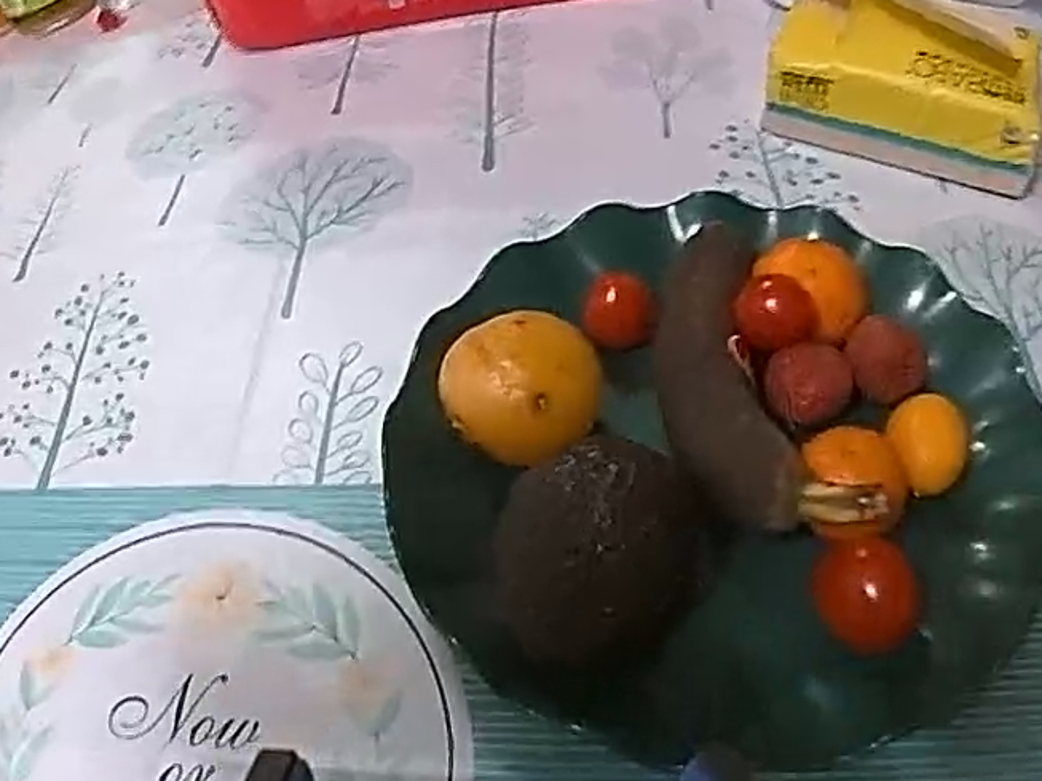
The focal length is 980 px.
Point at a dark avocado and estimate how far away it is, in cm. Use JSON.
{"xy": [602, 526], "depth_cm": 27.7}
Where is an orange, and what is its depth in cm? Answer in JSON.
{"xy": [814, 267], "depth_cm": 33.9}
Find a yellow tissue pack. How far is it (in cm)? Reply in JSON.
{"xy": [894, 80], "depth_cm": 38.4}
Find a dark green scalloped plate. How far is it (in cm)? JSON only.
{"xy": [752, 677], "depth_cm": 29.5}
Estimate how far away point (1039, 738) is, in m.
0.278
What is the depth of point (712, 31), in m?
0.498
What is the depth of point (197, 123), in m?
0.508
